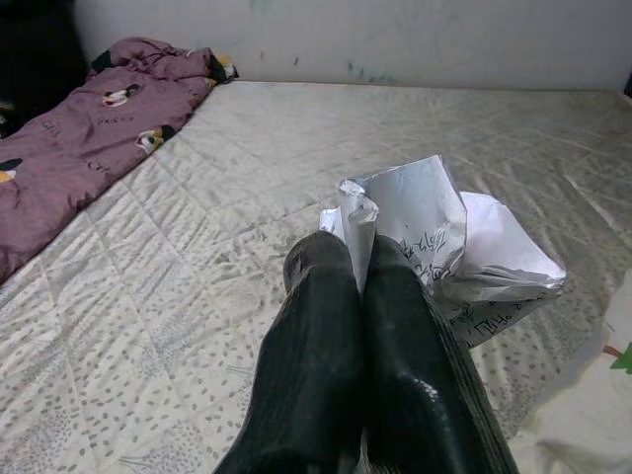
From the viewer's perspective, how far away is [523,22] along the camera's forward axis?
1131 mm

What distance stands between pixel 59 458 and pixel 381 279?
50.0 cm

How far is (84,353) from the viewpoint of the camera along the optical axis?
52.1cm

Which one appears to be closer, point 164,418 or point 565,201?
point 164,418

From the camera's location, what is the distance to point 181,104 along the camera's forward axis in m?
1.125

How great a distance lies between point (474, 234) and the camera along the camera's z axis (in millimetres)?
111

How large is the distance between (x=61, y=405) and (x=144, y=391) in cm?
9.3

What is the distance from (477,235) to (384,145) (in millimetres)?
875

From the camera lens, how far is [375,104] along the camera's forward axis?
116.2 centimetres

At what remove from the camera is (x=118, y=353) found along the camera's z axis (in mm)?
519

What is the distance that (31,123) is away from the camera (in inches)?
41.34

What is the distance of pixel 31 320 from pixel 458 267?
64.8cm

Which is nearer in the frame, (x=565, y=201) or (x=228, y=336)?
(x=228, y=336)

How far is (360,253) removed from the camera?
0.241 feet

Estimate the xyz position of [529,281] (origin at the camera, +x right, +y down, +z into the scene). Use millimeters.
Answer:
(56, 12, 105)

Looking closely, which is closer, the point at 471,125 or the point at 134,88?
the point at 471,125

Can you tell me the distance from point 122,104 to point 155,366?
2.908 feet

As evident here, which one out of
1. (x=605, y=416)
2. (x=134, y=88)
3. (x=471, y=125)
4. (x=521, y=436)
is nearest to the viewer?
(x=605, y=416)

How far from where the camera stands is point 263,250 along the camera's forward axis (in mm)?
670

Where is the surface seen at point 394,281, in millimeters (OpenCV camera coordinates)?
(13, 8, 68)

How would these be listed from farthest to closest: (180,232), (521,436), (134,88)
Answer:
1. (134,88)
2. (180,232)
3. (521,436)

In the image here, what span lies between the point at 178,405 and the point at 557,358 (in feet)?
1.513

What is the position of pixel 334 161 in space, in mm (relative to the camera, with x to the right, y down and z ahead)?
(41, -163, 900)
